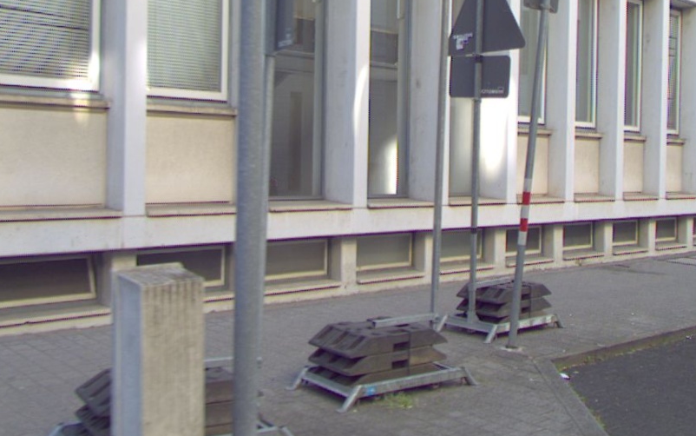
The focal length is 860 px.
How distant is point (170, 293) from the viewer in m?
7.49

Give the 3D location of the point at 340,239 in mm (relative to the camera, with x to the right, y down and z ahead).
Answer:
(-81, 206, 8852)

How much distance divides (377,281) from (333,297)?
0.80 meters

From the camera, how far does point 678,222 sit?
14233 millimetres

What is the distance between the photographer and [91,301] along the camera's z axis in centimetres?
699

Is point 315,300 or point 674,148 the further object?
point 674,148

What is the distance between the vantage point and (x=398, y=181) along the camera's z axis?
387 inches

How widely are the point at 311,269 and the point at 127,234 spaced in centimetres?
234

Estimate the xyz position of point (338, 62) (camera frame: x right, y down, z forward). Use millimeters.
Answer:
(-109, -1529, 8747)

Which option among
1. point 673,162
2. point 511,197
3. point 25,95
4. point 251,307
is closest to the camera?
point 25,95

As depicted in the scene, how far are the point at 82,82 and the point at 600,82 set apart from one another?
7949mm

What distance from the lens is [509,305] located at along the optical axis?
7.12 m

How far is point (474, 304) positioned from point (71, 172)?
341 centimetres

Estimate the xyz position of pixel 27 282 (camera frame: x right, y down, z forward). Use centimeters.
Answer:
(-252, 48, 666)

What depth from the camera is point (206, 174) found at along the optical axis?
768 centimetres

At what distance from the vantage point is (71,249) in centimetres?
678

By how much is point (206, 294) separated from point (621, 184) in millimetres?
7021

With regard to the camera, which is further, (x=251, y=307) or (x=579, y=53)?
(x=579, y=53)

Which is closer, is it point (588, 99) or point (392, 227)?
point (392, 227)

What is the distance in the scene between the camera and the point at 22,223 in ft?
20.6

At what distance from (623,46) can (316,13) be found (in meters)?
5.28

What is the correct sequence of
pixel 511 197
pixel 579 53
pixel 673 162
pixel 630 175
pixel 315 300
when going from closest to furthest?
1. pixel 315 300
2. pixel 511 197
3. pixel 579 53
4. pixel 630 175
5. pixel 673 162

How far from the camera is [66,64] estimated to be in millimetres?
6776
